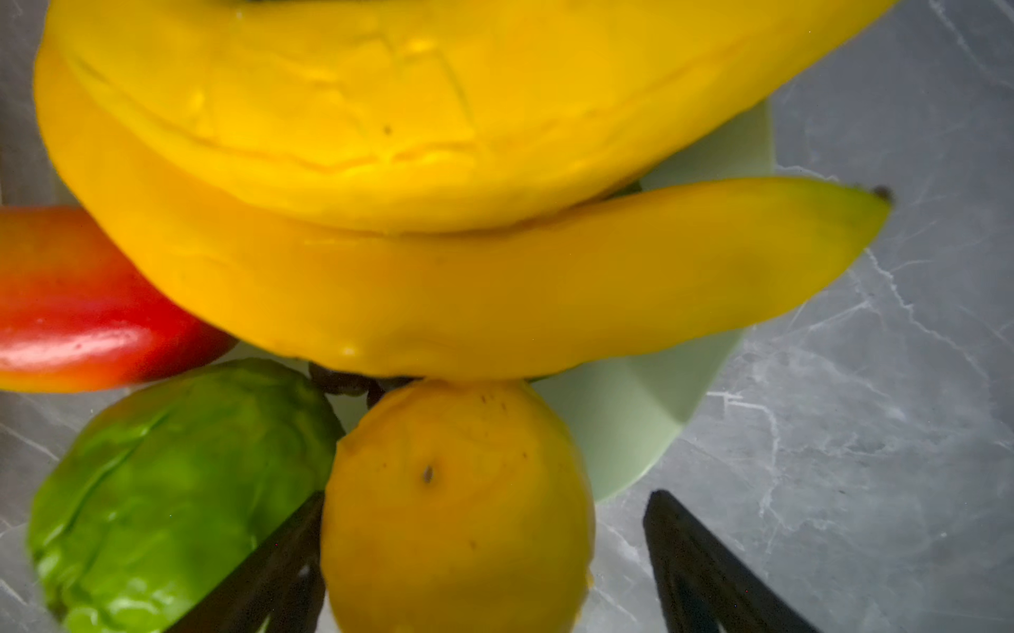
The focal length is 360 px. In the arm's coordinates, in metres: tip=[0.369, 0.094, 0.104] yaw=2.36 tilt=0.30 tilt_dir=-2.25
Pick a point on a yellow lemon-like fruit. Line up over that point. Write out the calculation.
Yellow lemon-like fruit: pixel (457, 504)
Where the gripper would land: (498, 512)
Offset right in the image ≈ -0.008 m
Offset up in the image ≈ 0.018 m
Image right, in the arm's axes = (cos(yaw), sin(yaw)) = (cos(2.36), sin(2.36)) = (-0.710, 0.704)
Image up, in the arm's axes = (-sin(yaw), cos(yaw)) = (-0.704, -0.710)
Move = offset right × image right + offset up × image up = -0.008 × (-0.710, 0.704) + 0.018 × (-0.704, -0.710) = (-0.007, -0.018) m
Target = tip + move = (0.369, 0.094) + (-0.007, -0.018) = (0.362, 0.076) m
Length of the move = √((-0.007)² + (-0.018)²) = 0.019 m
Already lined up (within 0.02 m)? 0.019 < 0.02, so yes
